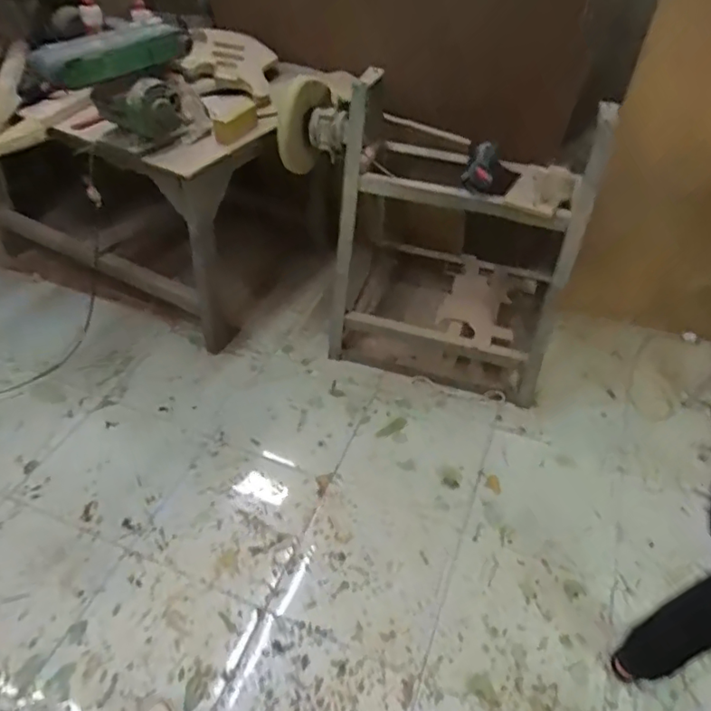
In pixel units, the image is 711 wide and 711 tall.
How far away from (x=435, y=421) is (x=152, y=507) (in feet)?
2.918

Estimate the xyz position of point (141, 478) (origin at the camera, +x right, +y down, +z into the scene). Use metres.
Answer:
(-0.608, 0.351, 1.597)

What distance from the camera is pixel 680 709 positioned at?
1272 millimetres

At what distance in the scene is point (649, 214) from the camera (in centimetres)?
211.7

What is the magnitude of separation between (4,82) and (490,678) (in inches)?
75.91

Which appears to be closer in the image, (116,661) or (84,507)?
(116,661)

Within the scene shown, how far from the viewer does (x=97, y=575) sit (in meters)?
1.405

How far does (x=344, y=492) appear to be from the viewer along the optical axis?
1.620 metres

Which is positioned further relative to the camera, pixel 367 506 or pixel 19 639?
pixel 367 506

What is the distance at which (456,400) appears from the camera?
1917 mm

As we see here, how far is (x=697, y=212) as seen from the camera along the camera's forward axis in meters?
2.055

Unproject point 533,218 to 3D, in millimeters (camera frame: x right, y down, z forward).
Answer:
(525, -405, 1660)

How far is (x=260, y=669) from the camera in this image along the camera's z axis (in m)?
1.281

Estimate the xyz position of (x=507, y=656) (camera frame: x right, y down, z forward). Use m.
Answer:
(0.364, 0.722, 1.348)

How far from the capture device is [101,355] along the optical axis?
185.7 centimetres

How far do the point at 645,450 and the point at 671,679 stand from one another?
684 mm

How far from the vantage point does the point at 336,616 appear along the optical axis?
1.379 m

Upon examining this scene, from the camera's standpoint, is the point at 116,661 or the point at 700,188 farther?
the point at 700,188

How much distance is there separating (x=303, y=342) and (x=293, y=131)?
29.66 inches

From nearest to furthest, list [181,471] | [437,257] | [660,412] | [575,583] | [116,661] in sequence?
[116,661]
[575,583]
[181,471]
[660,412]
[437,257]

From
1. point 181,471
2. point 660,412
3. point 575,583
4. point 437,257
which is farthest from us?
point 437,257

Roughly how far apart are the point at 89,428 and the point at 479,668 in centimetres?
127.1

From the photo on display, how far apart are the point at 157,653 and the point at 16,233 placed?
1550 mm
